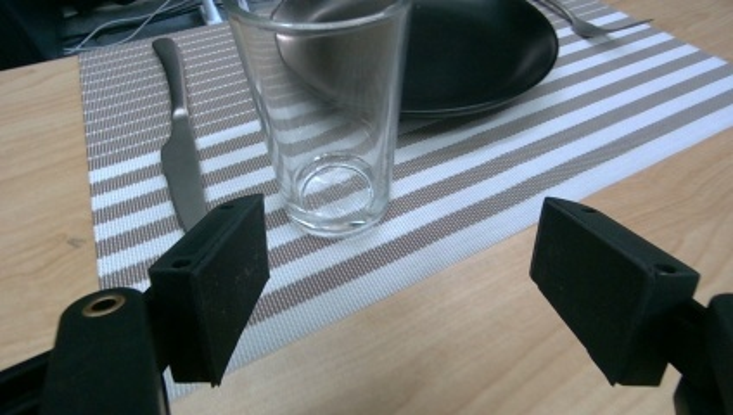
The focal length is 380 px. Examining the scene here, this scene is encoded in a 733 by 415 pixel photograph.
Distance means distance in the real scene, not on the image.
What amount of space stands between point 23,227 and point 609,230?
10.38 inches

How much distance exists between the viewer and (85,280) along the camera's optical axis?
0.588 ft

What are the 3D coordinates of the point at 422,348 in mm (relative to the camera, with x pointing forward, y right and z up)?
(159, 25, -60)

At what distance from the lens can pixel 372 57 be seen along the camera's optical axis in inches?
5.13

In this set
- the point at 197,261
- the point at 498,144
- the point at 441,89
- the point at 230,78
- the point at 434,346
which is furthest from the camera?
the point at 230,78

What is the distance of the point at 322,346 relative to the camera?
0.524 feet

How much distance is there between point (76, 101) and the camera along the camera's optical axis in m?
0.264

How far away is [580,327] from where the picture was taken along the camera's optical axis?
0.084 meters

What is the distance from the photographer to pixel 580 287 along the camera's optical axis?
0.084 meters

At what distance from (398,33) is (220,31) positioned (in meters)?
0.252

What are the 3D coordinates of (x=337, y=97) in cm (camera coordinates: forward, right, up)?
(13.6, -1.0, 4.0)

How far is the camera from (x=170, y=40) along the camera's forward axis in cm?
30.1

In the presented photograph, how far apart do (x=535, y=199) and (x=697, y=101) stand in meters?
0.167

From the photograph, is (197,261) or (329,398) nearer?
(197,261)

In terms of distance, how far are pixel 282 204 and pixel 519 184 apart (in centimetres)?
13.6

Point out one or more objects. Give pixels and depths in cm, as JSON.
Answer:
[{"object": "knife", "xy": [180, 140], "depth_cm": 23.2}]

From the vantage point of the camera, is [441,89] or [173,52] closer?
[441,89]

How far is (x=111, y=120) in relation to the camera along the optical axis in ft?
0.824
